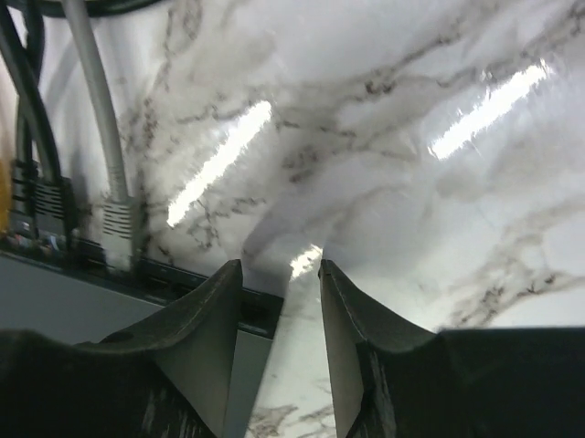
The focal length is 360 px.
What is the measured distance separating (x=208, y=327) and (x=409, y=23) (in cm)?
10.5

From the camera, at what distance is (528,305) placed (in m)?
0.14

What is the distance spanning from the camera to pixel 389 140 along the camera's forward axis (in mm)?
124

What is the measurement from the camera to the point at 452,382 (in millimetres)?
33

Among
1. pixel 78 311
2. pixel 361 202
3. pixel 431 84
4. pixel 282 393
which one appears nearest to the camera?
pixel 431 84

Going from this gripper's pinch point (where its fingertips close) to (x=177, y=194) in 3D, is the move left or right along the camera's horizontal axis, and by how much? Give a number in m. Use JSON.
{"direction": "left", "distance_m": 0.042}

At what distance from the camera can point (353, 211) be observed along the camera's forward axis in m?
0.14

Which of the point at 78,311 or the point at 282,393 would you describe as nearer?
the point at 78,311

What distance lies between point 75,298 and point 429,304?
15.4 centimetres

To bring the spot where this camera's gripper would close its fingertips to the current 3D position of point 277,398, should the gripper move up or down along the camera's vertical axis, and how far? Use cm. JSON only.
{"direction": "down", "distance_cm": 7.7}

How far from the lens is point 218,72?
0.12m

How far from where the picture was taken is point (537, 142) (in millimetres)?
117

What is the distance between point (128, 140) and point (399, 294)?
0.417 feet

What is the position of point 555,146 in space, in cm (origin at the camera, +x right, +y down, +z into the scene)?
(8.6, -2.5, 11.7)

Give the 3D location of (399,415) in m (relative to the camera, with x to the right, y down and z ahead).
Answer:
(0.015, 0.027, 0.049)

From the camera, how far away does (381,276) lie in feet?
0.49

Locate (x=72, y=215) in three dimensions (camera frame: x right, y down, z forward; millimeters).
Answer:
(-94, -2, 151)

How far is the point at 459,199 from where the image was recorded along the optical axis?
0.426 feet

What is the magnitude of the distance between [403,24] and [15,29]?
0.13 m

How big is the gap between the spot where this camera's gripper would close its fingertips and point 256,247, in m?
0.01

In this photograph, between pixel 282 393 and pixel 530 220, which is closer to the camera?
pixel 530 220

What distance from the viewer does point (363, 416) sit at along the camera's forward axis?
6.5cm

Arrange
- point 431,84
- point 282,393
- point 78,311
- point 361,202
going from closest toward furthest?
point 431,84, point 361,202, point 78,311, point 282,393

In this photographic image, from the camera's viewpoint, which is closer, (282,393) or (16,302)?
(16,302)

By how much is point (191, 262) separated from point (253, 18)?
0.334 feet

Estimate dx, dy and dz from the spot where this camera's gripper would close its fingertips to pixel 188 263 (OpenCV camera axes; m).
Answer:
(-0.042, 0.000, 0.013)

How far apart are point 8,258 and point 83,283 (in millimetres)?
34
